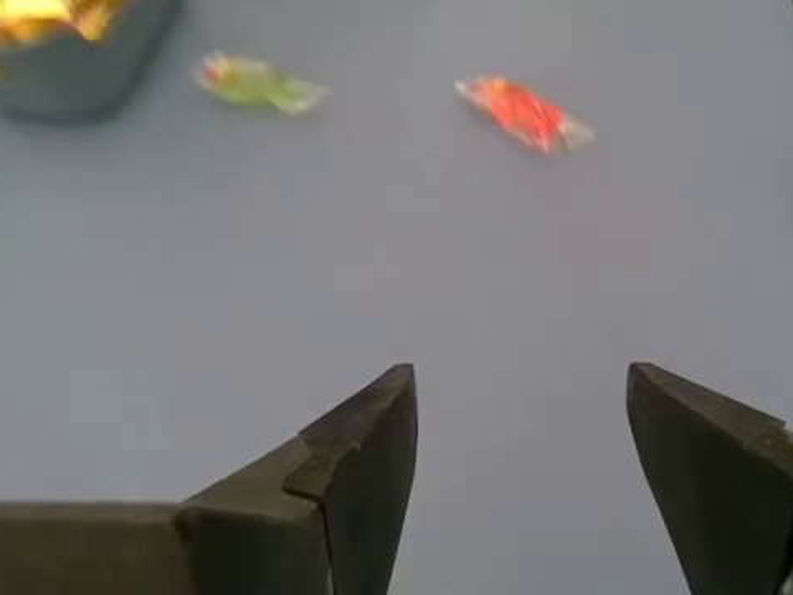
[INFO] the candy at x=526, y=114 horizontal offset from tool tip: Right by 21 millimeters
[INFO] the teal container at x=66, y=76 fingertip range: 329 millimeters
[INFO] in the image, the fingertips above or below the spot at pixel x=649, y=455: Above
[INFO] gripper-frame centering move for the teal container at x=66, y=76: Left by 233 millimeters, up by 73 millimeters
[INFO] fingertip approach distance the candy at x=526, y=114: 232 millimeters
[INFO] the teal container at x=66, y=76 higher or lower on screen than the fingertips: Higher
